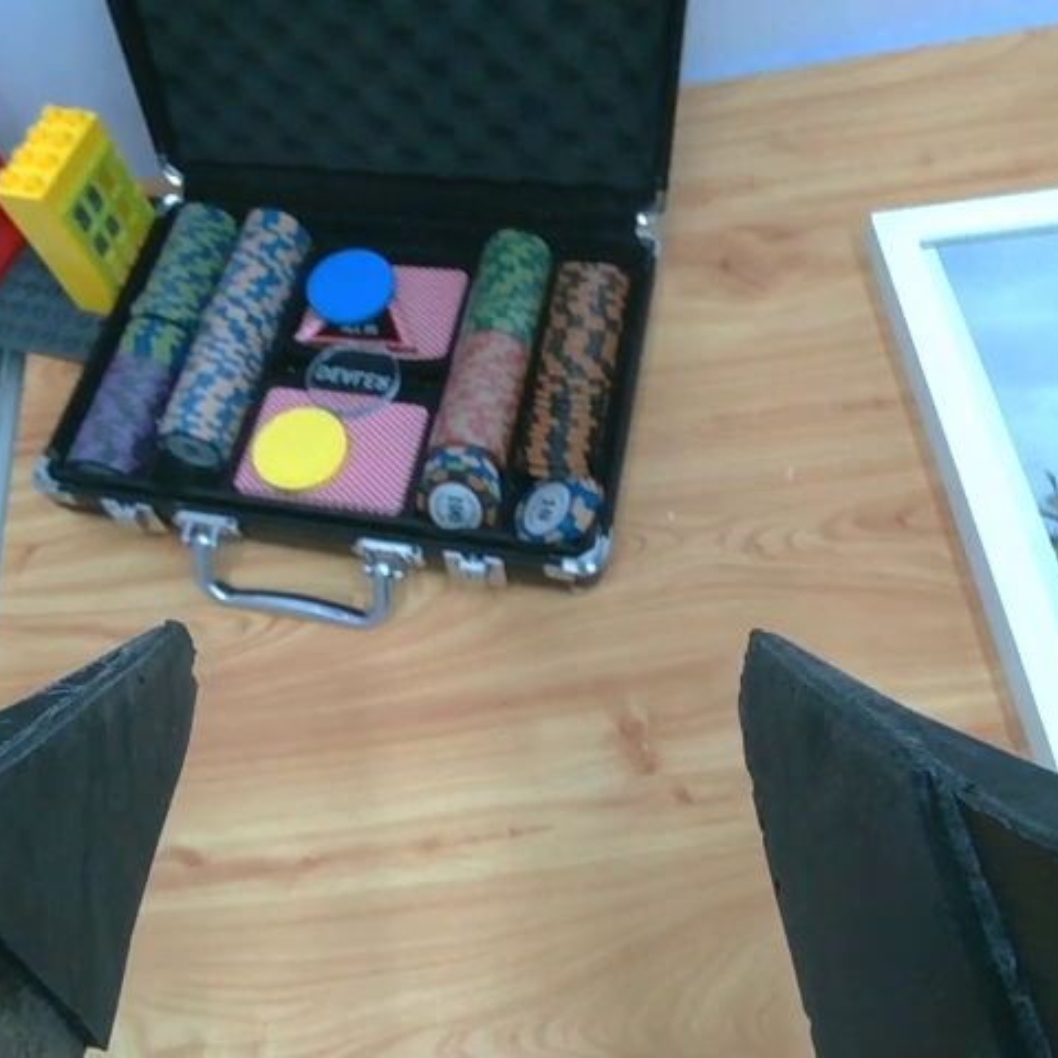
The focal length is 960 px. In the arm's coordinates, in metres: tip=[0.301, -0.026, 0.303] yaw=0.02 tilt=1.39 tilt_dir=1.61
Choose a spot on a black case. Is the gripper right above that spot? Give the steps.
Black case: at (430, 122)
Going straight down, the gripper lands at: (559, 906)
Error right in the picture ≈ -0.049 m
Error up in the picture ≈ 0.391 m
Picture right, in the arm's axes = (cos(yaw), sin(yaw)) = (cos(0.02), sin(0.02)) = (1.000, 0.020)
Picture up, in the arm's axes = (-sin(yaw), cos(yaw)) = (-0.020, 1.000)
Move = error right × picture right + error up × picture up = -0.049 × (1.000, 0.020) + 0.391 × (-0.020, 1.000) = (-0.057, 0.390) m
New position = tip + move = (0.301, -0.026) + (-0.057, 0.390) = (0.244, 0.364) m
Distance to move = √((-0.057)² + 0.390²) = 0.394 m
Lined up (within 0.02 m)? 0.394 ≥ 0.02, so no
